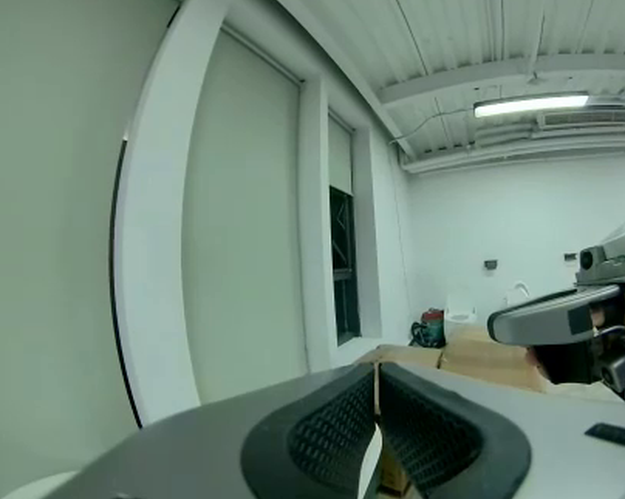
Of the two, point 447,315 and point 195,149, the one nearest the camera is point 195,149.
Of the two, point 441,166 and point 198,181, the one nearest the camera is point 198,181.
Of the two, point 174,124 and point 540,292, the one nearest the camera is point 174,124.
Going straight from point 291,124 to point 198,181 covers seventy-nine centimetres.
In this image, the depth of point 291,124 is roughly one hundred forty-seven centimetres.
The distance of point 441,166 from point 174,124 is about two hundred ninety-four centimetres.
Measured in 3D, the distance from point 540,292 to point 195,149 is three hundred sixty-five centimetres.
